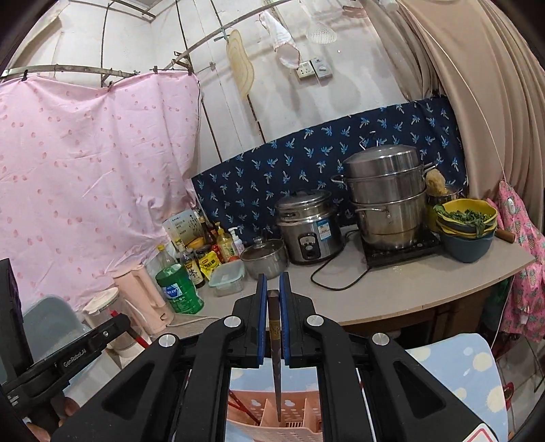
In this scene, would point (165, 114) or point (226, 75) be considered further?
point (226, 75)

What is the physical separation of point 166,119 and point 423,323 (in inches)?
59.43

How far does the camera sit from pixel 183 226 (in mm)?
1050

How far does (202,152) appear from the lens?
1.173m

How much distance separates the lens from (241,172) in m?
1.048

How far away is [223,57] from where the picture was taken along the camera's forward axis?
3.018 ft

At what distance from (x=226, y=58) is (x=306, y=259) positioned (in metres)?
1.195

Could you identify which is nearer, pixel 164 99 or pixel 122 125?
pixel 122 125

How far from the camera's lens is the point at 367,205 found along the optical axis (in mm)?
602

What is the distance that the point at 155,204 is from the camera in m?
0.910

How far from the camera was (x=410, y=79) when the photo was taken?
0.670 meters

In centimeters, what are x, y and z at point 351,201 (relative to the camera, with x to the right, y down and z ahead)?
(26.7, -9.4, 68.8)

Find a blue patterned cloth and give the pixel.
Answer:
(477, 367)

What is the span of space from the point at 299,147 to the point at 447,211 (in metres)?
0.683

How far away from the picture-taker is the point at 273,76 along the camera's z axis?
0.917 m

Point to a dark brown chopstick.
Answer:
[275,347]

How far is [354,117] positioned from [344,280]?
0.692m

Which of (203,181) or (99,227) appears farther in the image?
(203,181)

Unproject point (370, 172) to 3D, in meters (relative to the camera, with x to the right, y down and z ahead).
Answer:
(0.281, -0.165, 0.558)
